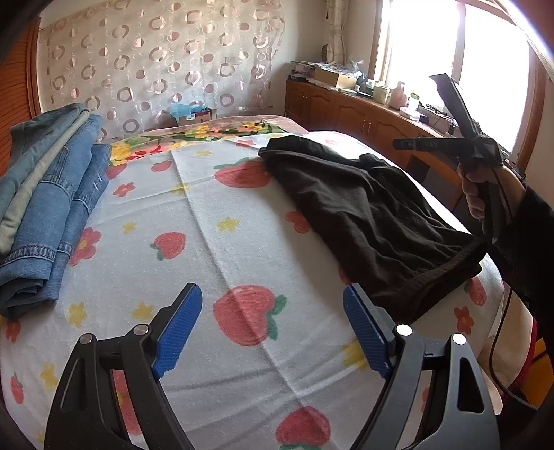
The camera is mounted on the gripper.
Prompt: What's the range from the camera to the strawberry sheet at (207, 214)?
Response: Measured from the camera, the strawberry sheet at (207, 214) is 0.214 meters away.

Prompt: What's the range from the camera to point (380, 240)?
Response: Measured from the camera, point (380, 240) is 0.192 meters away.

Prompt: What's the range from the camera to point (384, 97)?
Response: Measured from the camera, point (384, 97) is 1.263 meters away.

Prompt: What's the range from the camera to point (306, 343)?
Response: Measured from the camera, point (306, 343) is 0.132 meters away.

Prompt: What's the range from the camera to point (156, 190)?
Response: Measured from the camera, point (156, 190) is 0.238 meters away.

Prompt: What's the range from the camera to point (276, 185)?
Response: Measured from the camera, point (276, 185) is 0.260 meters away.

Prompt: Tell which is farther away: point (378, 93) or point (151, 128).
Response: Of point (378, 93) and point (151, 128), the one with the larger depth is point (151, 128).

